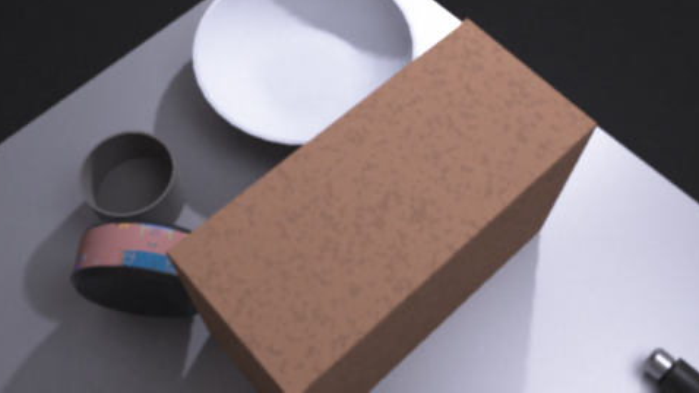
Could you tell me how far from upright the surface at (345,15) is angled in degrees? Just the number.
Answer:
53
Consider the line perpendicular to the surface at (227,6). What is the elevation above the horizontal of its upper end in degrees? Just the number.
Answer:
30
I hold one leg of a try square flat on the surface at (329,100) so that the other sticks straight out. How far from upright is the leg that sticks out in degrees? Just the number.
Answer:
0
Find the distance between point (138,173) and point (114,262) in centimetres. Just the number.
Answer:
12.4
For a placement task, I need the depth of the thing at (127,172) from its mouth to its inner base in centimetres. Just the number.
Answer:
3.5
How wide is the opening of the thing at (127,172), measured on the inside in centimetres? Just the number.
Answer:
5.9
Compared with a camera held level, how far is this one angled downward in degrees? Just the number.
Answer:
65
